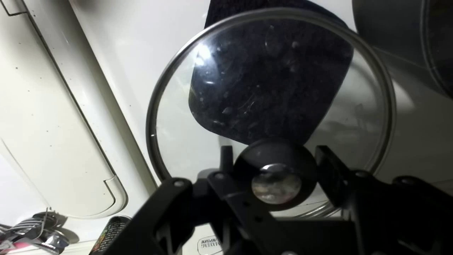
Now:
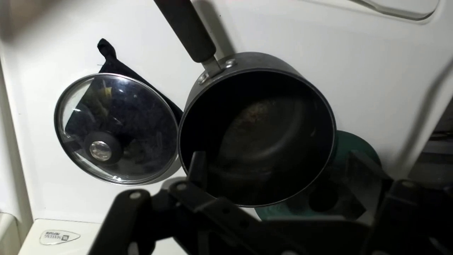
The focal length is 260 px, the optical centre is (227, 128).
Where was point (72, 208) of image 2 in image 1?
hidden
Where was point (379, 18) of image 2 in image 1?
out of view
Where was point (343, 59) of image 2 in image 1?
out of view
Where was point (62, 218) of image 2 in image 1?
hidden
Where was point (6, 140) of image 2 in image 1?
[126, 144]
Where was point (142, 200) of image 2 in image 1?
on the gripper
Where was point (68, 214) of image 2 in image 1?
hidden
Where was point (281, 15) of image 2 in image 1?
out of view
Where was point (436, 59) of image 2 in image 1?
out of view
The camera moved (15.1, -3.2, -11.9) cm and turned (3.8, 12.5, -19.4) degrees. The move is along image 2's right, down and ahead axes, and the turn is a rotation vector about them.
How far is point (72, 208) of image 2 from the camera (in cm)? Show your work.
Same point in image 1: hidden, so can't triangulate
Estimated depth ≈ 47.6 cm
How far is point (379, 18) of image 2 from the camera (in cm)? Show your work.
Same point in image 1: out of view, so can't triangulate
Estimated depth ≈ 36.0 cm
